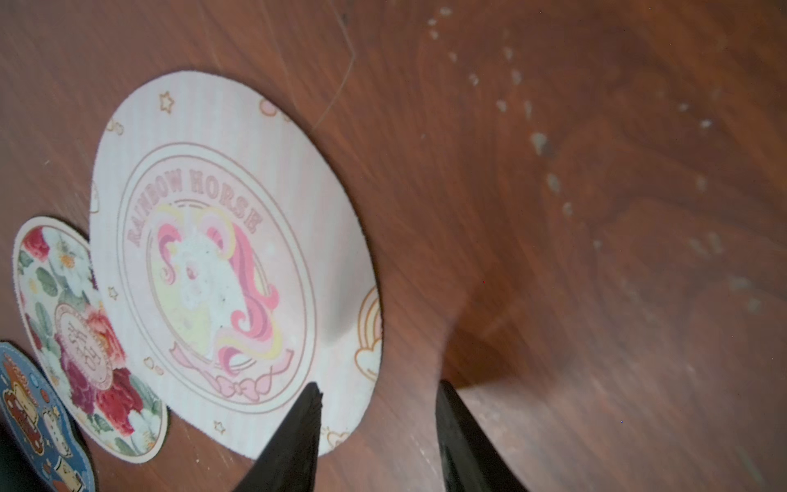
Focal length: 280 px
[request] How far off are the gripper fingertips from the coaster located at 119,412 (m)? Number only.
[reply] 0.228
